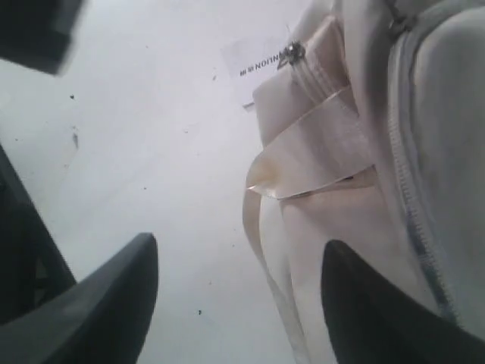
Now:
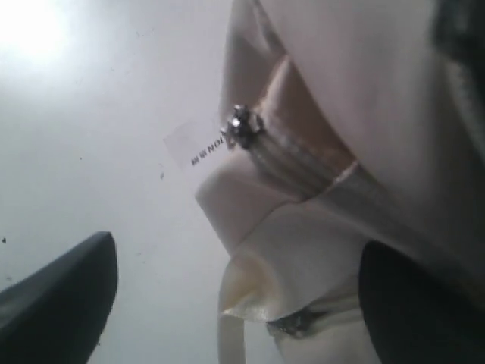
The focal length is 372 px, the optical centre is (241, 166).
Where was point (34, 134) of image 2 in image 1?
[109, 13]
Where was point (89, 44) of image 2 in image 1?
out of view
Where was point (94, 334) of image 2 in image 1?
on the gripper
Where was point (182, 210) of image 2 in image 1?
[228, 105]
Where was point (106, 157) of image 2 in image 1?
[171, 49]
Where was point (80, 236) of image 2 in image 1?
[141, 106]
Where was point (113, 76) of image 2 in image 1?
out of view
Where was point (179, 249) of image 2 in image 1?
[222, 133]
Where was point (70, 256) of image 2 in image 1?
on the gripper
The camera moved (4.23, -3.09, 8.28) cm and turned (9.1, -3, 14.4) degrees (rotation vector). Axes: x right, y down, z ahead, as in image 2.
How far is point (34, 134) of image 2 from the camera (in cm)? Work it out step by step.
In image 1: (109, 13)
Lens distortion: small
Corrected for the turn = (109, 13) rotated by (-9.1, 3, -14.4) degrees = (111, 112)
Disparity in x = 111 - 34 = 77 px
Pixels from centre = 111 - 241 = -130 px
Depth = (focal length · move right - pixels from centre · move ahead) / disparity = (372 · 4.23 - (-130) · 8.28) / 77 = (1573.56 - (-1076.4)) / 77 = 2649.96 / 77 = 34.4 cm
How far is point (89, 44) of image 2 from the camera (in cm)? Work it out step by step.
In image 1: out of view, so can't triangulate
Estimated depth ≈ 36.4 cm
